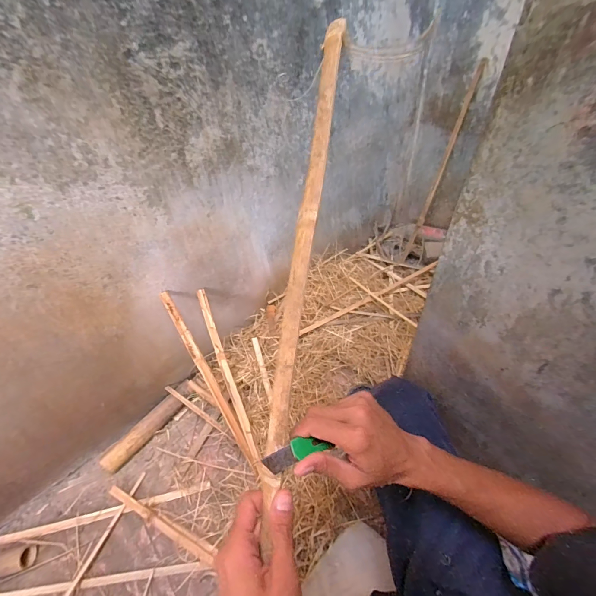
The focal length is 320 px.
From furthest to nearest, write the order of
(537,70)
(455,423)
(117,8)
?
(455,423) > (117,8) > (537,70)

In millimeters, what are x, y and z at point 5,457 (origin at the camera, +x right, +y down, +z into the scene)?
(-789, 428, 853)

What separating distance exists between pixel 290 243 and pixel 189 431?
2.401 ft

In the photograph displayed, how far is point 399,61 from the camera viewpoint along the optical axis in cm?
108.5

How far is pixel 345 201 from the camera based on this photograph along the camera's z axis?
4.135 feet

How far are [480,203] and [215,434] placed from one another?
0.98 metres

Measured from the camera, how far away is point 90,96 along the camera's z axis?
22.75 inches

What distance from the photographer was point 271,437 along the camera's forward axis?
31.4cm

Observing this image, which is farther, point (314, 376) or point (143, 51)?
point (314, 376)

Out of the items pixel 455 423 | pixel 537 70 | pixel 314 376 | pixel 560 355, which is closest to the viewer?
pixel 537 70

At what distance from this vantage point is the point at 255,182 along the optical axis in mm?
922

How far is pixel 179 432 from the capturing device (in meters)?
1.07

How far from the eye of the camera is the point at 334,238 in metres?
1.33

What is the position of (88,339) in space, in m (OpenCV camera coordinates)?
(-0.533, 0.106, 0.808)

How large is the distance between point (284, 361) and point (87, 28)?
2.135ft

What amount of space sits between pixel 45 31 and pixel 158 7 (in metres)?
0.20

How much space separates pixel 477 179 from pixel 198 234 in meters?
0.68

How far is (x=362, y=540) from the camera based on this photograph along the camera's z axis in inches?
27.94

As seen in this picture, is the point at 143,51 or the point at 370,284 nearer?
the point at 143,51

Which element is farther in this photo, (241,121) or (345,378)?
(345,378)

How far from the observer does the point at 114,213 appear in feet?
2.34

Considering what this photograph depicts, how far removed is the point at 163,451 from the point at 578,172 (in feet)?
3.90

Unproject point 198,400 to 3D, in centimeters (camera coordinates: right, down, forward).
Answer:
(-33.9, 35.0, 108.5)
